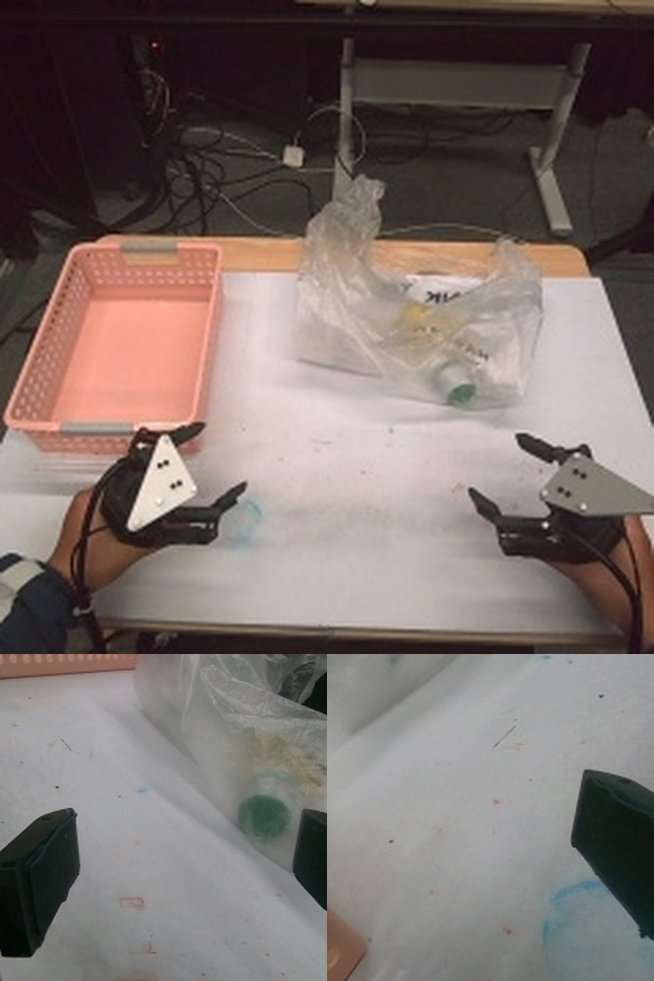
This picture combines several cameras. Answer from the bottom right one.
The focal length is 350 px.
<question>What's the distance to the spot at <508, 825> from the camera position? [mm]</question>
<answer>187 millimeters.</answer>
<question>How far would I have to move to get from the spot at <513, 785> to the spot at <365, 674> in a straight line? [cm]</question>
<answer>15.6 centimeters.</answer>
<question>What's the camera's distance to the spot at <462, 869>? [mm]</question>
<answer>177 millimeters.</answer>
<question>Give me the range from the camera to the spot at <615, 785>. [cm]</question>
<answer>10.1 centimeters.</answer>
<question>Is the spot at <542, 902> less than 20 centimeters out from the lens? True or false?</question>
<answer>True.</answer>
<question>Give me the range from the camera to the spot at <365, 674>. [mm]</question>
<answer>263 millimeters.</answer>
